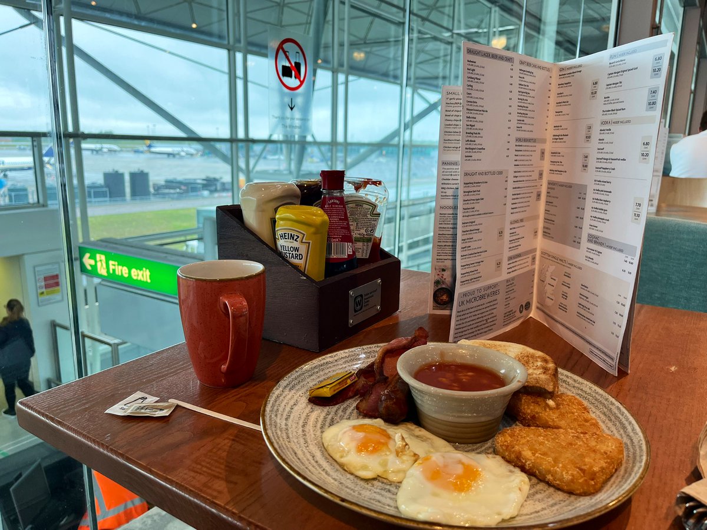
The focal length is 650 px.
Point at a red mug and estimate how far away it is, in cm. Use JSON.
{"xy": [222, 318], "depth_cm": 53.3}
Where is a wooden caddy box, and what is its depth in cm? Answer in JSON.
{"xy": [307, 295], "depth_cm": 61.0}
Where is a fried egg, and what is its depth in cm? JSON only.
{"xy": [379, 446], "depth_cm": 45.6}
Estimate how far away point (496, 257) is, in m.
0.680
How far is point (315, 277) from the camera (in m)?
0.625
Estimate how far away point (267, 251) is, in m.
0.628
